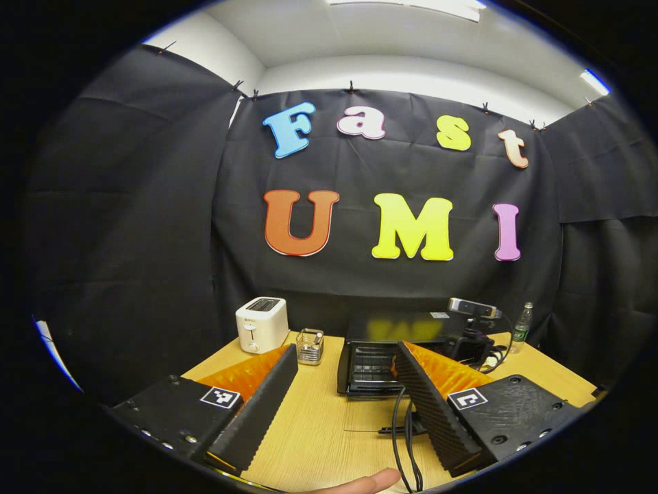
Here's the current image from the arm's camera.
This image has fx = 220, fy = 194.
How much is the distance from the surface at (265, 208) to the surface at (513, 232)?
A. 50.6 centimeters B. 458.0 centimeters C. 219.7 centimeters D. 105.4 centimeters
D. 105.4 centimeters
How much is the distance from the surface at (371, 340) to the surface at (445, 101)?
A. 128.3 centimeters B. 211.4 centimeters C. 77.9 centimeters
A. 128.3 centimeters
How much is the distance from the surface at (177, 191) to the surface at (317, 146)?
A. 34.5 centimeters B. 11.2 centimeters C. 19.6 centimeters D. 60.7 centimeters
D. 60.7 centimeters
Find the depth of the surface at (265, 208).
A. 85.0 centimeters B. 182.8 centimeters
A. 85.0 centimeters
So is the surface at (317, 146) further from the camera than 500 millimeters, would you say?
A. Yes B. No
A. Yes
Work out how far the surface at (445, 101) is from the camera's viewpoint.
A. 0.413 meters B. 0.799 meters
B. 0.799 meters
